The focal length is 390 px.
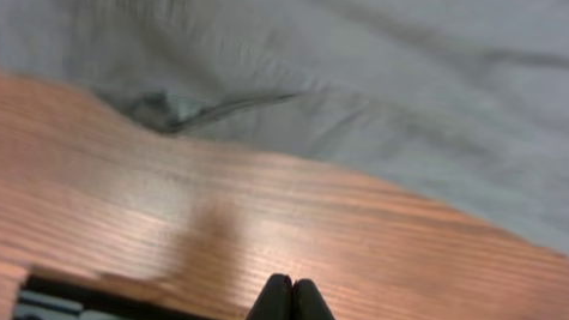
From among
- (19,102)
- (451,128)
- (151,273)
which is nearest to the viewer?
(19,102)

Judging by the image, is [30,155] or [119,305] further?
[119,305]

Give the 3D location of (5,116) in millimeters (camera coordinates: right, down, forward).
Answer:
(-197, -30, 277)

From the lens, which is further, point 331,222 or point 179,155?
point 331,222

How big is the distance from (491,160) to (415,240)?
0.308 ft

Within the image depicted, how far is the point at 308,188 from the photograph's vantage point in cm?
31.5

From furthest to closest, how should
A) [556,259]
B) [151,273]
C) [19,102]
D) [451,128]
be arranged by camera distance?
[556,259] > [151,273] > [451,128] > [19,102]

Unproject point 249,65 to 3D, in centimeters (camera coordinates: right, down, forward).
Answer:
(-2.4, -6.7, 27.7)

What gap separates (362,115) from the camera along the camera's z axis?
0.970 feet

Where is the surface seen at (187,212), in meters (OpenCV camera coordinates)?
(-0.077, 0.042, 0.314)

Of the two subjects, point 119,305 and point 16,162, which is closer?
point 16,162

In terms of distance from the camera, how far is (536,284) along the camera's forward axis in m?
0.371

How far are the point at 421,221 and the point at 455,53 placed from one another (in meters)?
0.142

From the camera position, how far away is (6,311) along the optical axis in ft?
1.090

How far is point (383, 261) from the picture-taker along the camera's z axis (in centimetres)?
34.7

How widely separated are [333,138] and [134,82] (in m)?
0.146

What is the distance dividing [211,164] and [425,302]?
0.793 feet

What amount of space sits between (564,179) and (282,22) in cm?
27.9

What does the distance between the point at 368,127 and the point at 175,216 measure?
0.551 feet

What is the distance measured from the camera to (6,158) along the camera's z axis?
0.287 m

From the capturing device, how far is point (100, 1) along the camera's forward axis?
25.4cm

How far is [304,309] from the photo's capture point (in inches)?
2.90

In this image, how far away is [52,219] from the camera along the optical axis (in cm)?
30.7
